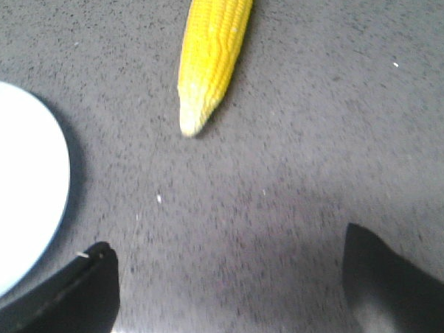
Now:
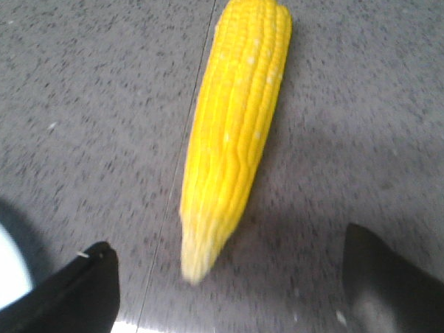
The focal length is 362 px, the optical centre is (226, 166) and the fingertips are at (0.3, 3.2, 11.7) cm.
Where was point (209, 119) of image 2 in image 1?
[198, 17]
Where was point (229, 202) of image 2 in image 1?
[214, 75]
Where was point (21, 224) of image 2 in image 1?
[54, 110]
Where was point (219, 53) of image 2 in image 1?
out of view
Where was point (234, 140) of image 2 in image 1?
[217, 29]
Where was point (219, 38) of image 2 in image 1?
out of view
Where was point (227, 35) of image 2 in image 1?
out of view
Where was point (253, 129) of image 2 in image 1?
[231, 24]
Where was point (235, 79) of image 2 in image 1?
out of view
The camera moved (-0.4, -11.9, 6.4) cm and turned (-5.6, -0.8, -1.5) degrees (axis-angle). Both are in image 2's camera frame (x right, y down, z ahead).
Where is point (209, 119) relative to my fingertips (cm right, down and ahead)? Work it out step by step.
Match in image 1: (198, 17)
Lens distortion: small
Without the rotation = (198, 17) rotated by (5.6, 0.8, 1.5) degrees = (206, -27)
Shift in y = -27 - 119 = -146 px
Pixels from centre = -27 - 166 = -193 px
Depth = (focal length * move down - pixels from centre * move ahead) / shift = (362 * (-11.9) - (-193) * 6.4) / (-146) = (-4307.8 - (-1235.2)) / (-146) = -3072.6 / (-146) = 21.0 cm
Right of the camera = (x - centre x) * depth / focal length = (209 - 226) * 21.0 / 362 = -1.0 cm
Down from the camera = (y - centre y) * depth / focal length = (119 - 166) * 21.0 / 362 = -2.7 cm
Offset = (right, down, depth) - fingertips = (-1.0, -2.7, 21.0) - (0.3, 3.2, 11.7) = (-1.3, -5.9, 9.3) cm
If I closed now, would that point be between the fingertips? no
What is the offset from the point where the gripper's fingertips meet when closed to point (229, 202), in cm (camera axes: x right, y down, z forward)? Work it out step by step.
Match in image 1: (214, 75)
Lens distortion: small
Without the rotation = (214, 75) rotated by (5.6, 0.8, 1.5) degrees = (222, 36)
Shift in y = 36 - 202 = -166 px
Pixels from centre = 36 - 166 = -130 px
Depth = (focal length * move down - pixels from centre * move ahead) / shift = (362 * (-11.9) - (-130) * 6.4) / (-166) = (-4307.8 - (-832)) / (-166) = -3475.8 / (-166) = 20.9 cm
Right of the camera = (x - centre x) * depth / focal length = (229 - 226) * 20.9 / 362 = 0.2 cm
Down from the camera = (y - centre y) * depth / focal length = (202 - 166) * 20.9 / 362 = 2.1 cm
Offset = (right, down, depth) - fingertips = (0.2, 2.1, 20.9) - (0.3, 3.2, 11.7) = (-0.1, -1.1, 9.2) cm
If I closed now, would that point be between the fingertips? no
